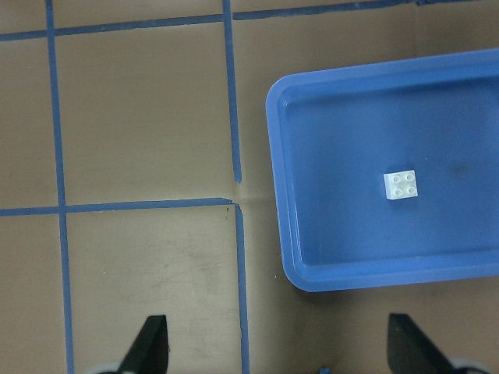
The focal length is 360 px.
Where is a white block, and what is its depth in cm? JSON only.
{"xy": [401, 186], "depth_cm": 44.4}
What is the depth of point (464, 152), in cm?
45.8
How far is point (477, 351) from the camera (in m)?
0.461
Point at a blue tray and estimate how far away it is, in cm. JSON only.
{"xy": [347, 126], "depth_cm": 46.7}
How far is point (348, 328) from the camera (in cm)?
47.1
